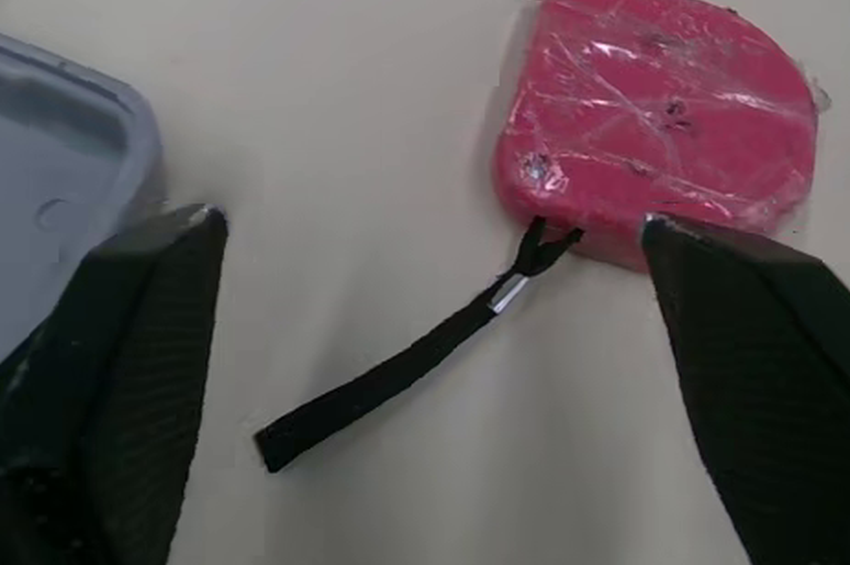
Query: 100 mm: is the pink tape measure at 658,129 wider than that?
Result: No
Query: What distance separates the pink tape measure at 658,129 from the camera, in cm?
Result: 13.2
